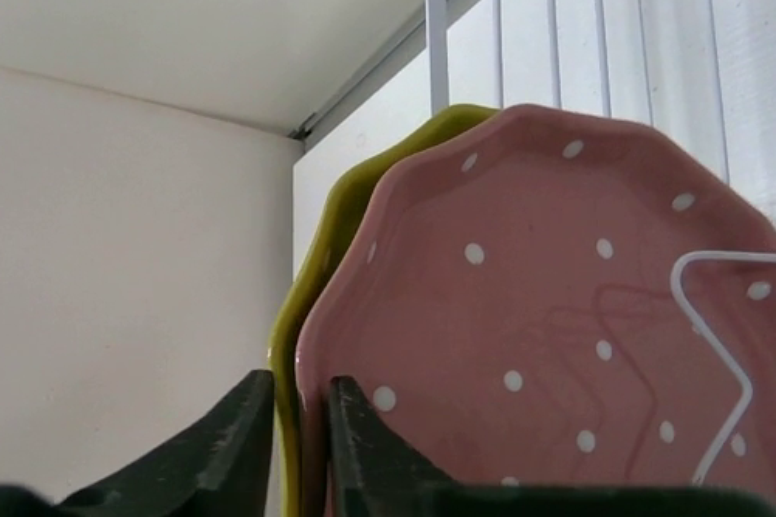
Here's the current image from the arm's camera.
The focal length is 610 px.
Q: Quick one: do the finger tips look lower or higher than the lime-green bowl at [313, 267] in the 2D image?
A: lower
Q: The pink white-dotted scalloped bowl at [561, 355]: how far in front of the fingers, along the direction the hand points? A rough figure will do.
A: 2 centimeters
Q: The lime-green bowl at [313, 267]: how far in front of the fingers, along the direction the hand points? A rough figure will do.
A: 3 centimeters
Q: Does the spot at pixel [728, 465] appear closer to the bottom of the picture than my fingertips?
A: yes
